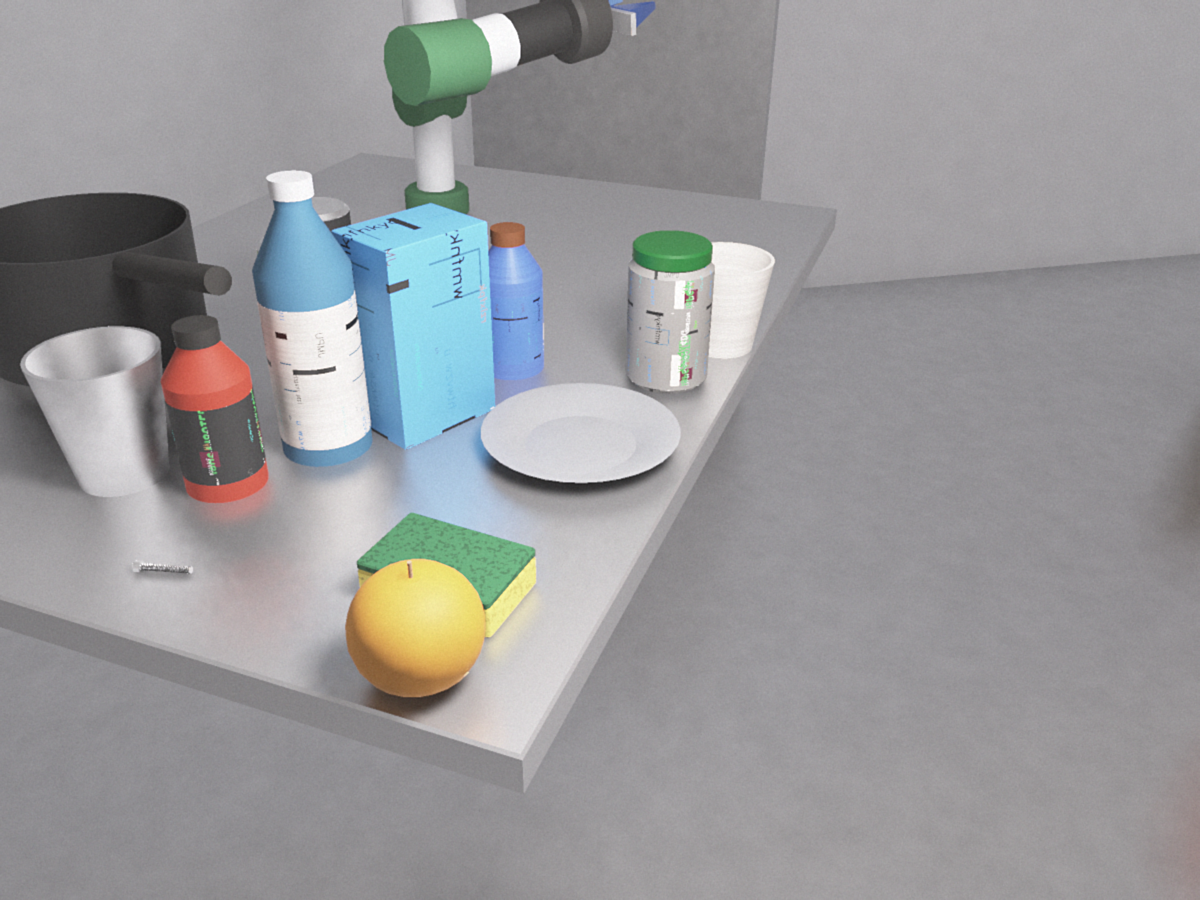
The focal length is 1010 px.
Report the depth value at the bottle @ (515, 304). 872 millimetres
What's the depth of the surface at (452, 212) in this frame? 795 millimetres
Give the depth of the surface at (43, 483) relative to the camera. 754 millimetres
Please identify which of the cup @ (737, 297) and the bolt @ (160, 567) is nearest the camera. the bolt
